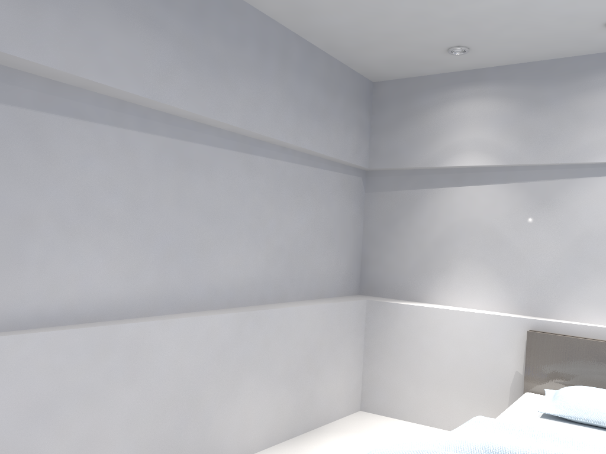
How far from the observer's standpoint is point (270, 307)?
11.3ft

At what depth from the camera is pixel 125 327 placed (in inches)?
100

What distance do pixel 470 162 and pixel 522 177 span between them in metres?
0.39

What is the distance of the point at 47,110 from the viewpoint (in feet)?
7.56

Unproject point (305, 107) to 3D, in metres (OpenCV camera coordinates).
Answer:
(0.01, -0.84, 3.68)

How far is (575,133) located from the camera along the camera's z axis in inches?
143

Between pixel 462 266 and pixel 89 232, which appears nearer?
pixel 89 232

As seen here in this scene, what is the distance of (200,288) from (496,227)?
7.46ft

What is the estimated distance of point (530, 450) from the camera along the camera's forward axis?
6.96 feet

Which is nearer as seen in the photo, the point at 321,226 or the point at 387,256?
the point at 321,226

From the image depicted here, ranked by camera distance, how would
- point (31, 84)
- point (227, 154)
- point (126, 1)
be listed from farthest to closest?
point (227, 154) > point (126, 1) > point (31, 84)

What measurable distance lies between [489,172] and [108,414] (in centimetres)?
310

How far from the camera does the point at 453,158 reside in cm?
411

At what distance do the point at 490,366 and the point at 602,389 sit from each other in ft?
2.70

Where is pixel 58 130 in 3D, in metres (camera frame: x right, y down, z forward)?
(-1.09, -0.43, 2.35)

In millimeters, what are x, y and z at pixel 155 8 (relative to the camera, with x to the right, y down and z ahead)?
(-723, -1070, 2569)

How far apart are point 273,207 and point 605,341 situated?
2.33 meters

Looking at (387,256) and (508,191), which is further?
(387,256)

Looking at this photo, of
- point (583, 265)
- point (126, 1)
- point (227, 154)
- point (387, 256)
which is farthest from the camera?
point (387, 256)

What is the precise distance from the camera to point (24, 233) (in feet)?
7.36

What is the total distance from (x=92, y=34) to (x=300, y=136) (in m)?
1.64

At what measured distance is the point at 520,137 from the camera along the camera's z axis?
151 inches

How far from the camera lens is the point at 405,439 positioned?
3680 millimetres
